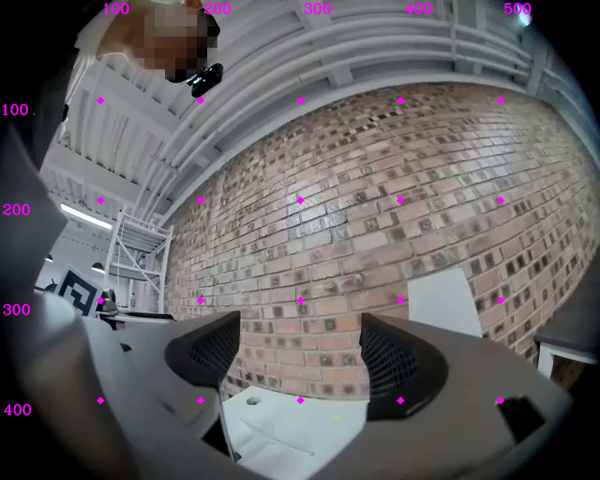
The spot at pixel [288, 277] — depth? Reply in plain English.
I'd estimate 21.5 inches.

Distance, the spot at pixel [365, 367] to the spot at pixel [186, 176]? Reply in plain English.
Close to 104.7 inches.

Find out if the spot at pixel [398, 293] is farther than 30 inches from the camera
no

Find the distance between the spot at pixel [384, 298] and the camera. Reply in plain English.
15.0 inches or so.

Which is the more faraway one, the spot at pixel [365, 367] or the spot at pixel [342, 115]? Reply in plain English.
The spot at pixel [342, 115], it's more distant.

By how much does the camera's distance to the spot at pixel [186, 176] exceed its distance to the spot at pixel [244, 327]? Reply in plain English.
The gap is 41.8 inches.

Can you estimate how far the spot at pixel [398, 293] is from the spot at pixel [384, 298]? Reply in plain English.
Roughly 1.8 inches in a straight line.

